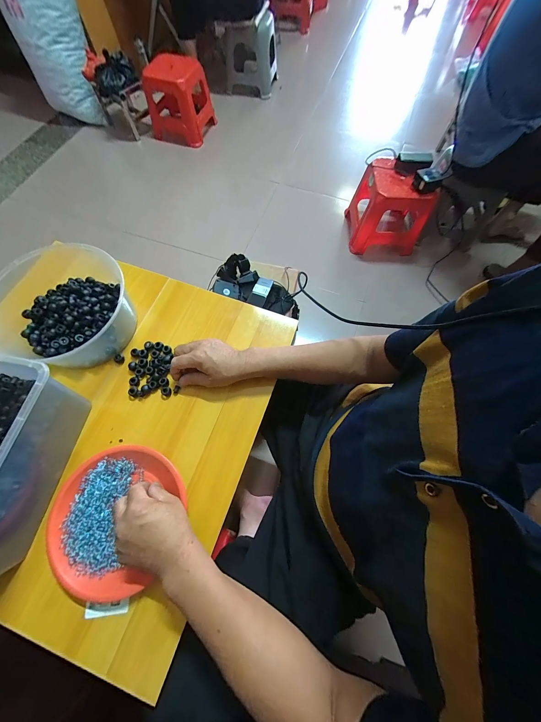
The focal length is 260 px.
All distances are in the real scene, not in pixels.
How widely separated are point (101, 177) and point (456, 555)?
2.19 meters

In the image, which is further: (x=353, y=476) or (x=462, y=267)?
(x=462, y=267)

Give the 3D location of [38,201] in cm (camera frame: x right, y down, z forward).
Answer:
(-123.9, -84.8, 136.7)

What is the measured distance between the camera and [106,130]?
1.52 meters

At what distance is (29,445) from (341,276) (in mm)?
1356

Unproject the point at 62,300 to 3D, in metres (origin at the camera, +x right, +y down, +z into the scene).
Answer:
(-0.382, -0.111, 0.470)

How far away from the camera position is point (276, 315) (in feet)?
1.75

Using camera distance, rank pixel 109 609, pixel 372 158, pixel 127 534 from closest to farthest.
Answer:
1. pixel 127 534
2. pixel 109 609
3. pixel 372 158

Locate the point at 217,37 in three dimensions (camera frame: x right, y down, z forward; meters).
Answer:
(-0.329, -1.993, 1.579)

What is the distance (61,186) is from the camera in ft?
4.61

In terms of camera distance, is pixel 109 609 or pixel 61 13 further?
pixel 61 13

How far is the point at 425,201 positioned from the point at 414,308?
18.63 inches

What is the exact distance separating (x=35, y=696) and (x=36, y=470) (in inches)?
16.51

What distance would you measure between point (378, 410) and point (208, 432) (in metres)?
0.29

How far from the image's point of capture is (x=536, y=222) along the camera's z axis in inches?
54.37

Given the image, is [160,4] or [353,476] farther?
[160,4]

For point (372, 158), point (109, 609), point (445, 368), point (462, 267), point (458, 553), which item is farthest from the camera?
point (462, 267)

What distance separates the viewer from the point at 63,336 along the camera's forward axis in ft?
1.51

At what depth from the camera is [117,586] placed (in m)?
0.36

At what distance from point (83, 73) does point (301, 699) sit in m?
2.45

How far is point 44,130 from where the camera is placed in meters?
1.55

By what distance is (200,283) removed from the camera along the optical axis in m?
1.37

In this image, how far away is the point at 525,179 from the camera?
108.2 cm
